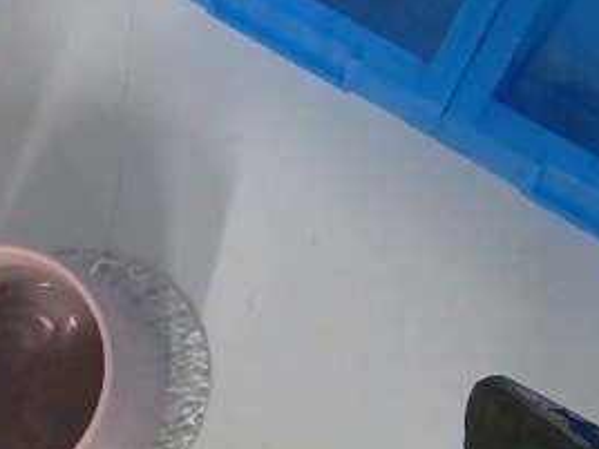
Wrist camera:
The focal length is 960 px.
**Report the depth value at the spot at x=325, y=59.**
Around 40.5 centimeters.

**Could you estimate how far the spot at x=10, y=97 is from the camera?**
Around 44.2 centimeters.

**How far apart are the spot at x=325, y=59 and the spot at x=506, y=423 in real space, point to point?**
Around 28.7 centimeters.

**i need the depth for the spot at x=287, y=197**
Around 42.7 centimeters.

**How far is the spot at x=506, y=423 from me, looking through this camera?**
Around 13.4 centimeters.

